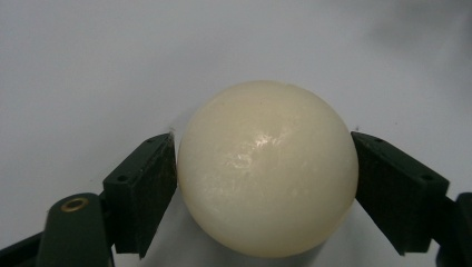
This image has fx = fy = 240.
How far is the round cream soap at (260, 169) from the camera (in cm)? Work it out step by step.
Actual size: about 5.6 cm
Opposite edges: (178, 169), (357, 169)
Apparent size = 357 - 178 = 179 px
Distance = focal length * actual size / apparent size = 240 * 5.6 / 179 = 7.5 cm
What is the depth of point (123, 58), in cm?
14.6
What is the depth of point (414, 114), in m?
0.134
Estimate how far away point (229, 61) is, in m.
0.147
